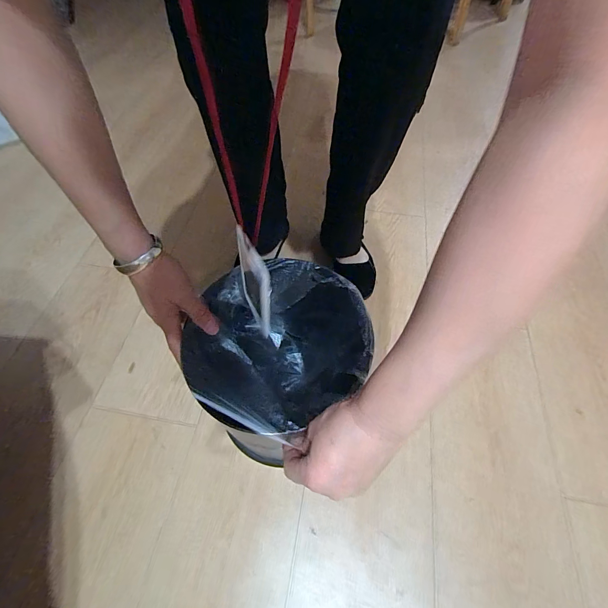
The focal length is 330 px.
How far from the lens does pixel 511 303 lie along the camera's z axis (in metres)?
0.185

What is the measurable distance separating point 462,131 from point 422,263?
59.0 centimetres

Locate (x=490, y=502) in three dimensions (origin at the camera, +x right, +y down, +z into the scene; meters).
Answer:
(0.286, 0.304, 0.510)

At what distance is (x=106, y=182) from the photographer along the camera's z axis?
0.992 feet

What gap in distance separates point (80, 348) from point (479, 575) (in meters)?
0.753

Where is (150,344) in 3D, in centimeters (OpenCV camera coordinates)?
(-29.9, 7.9, 64.6)

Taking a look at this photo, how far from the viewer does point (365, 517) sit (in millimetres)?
498

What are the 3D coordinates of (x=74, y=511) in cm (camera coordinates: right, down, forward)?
(-34.4, 31.1, 49.7)

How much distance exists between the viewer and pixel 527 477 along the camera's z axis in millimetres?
526

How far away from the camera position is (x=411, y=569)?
466 mm

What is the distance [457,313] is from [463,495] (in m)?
0.461

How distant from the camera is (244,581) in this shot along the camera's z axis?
45.9cm

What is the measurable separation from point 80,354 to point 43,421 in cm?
12.5

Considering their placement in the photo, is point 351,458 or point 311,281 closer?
point 351,458

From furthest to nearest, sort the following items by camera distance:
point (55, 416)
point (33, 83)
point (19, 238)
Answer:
1. point (19, 238)
2. point (55, 416)
3. point (33, 83)

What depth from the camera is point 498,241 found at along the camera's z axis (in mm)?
176

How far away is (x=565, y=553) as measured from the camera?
0.476 metres

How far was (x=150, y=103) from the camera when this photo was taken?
1.103m

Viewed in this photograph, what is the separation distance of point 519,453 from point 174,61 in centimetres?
145.5

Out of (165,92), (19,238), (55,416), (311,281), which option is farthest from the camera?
(165,92)

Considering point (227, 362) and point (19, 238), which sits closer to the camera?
point (227, 362)

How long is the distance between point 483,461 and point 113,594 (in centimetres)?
57.2

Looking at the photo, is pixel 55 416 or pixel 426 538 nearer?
pixel 426 538
